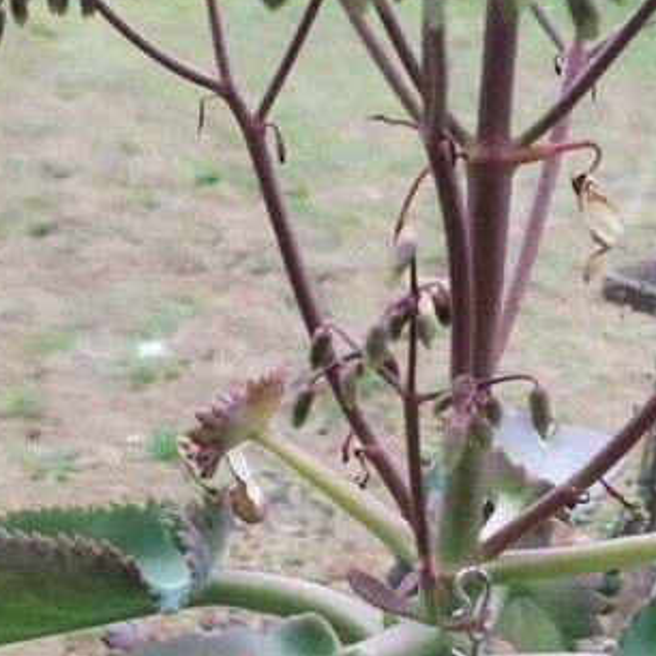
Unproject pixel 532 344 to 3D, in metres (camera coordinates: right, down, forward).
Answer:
(0.18, 0.01, 1.40)

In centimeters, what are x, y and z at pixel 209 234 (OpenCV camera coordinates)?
(-11, -9, 146)

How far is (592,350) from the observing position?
4.55 ft

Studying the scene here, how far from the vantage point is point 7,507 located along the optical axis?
1102 mm

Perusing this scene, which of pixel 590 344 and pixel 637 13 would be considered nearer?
pixel 637 13

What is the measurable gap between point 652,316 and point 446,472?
0.76m

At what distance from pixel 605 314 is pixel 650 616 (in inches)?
37.5

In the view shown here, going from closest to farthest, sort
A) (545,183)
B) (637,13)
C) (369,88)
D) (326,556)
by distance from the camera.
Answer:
(637,13) < (545,183) < (326,556) < (369,88)

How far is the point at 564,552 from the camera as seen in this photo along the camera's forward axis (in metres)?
0.55

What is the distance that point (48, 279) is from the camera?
4.53 feet

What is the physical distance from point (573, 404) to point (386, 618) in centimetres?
79

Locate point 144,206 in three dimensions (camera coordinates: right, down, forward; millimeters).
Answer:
(-170, -112, 1468)

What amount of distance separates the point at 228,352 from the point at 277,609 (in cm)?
80

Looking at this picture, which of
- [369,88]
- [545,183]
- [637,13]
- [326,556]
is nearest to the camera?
[637,13]

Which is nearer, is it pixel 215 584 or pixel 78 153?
pixel 215 584

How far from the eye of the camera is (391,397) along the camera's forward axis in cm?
128

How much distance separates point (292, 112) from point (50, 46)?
0.80 ft

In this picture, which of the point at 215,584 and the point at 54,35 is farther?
the point at 54,35

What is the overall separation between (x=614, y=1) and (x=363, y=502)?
0.24 meters

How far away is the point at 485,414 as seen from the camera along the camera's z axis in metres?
0.45

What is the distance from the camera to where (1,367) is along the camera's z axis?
1.28 meters

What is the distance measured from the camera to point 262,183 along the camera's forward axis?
21.7 inches

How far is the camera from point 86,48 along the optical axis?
1.49 meters
